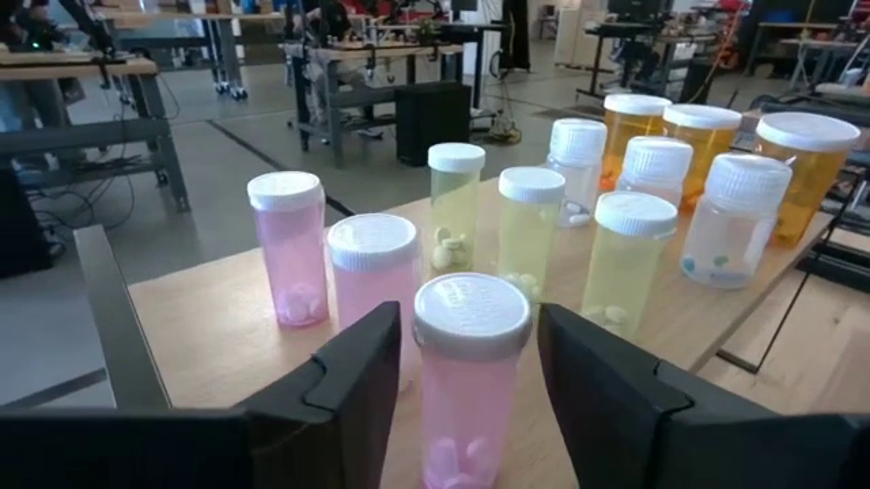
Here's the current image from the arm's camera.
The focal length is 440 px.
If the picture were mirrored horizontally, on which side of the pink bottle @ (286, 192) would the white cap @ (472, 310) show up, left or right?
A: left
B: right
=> A
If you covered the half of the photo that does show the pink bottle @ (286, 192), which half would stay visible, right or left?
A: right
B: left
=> A
